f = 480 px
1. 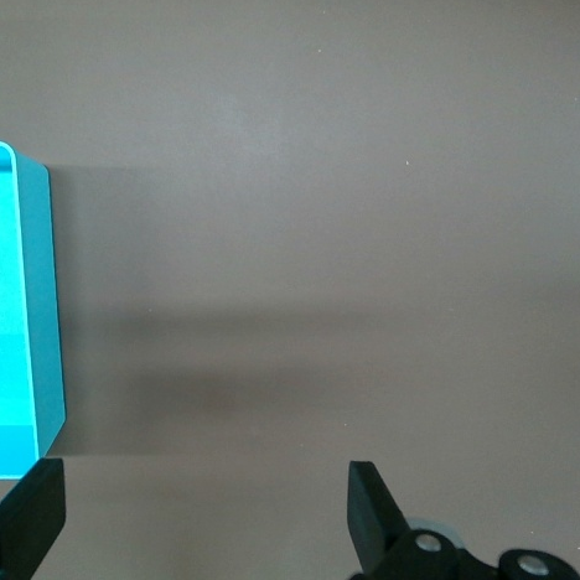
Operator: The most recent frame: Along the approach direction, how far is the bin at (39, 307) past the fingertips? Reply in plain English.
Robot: For the fingertips to be even with the bin at (39, 307), the arm must advance 31.8 cm.
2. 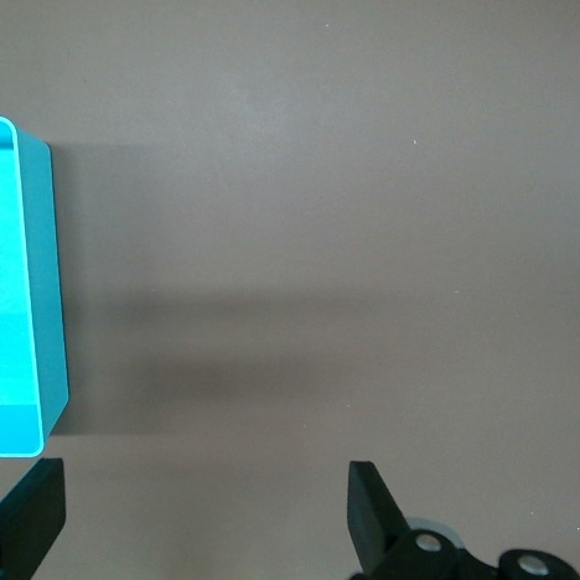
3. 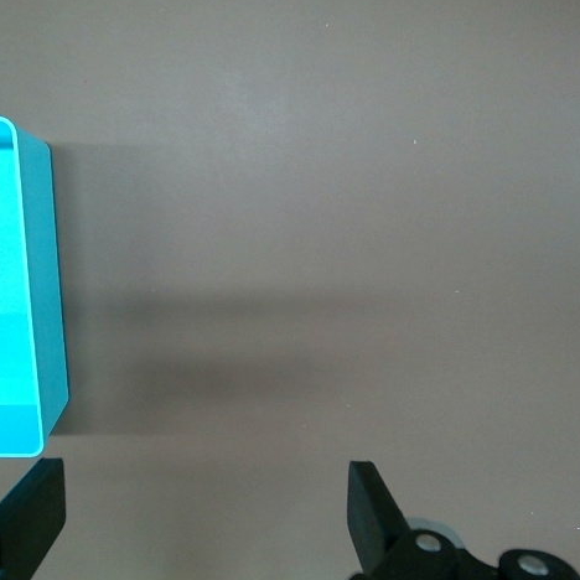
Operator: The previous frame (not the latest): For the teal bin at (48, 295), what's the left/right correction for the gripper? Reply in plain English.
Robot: Seen from the wrist camera, the teal bin at (48, 295) is offset from the fingertips by 18.9 cm to the left.
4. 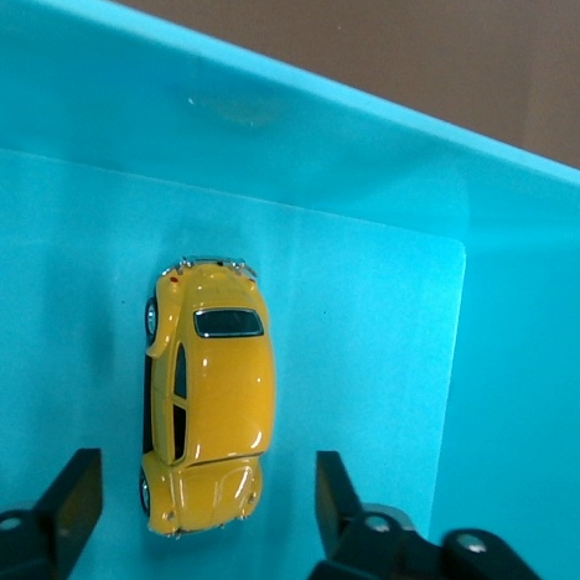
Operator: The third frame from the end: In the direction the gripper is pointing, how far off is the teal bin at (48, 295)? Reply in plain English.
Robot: The axial distance from the jaws to the teal bin at (48, 295) is 33.8 cm.
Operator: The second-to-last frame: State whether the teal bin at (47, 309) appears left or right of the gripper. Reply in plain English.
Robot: The side of the gripper that the teal bin at (47, 309) is on is the left.
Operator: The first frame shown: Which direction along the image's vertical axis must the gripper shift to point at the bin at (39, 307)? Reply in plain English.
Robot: To face the bin at (39, 307) head-on, the arm should shift in its camera frame up.
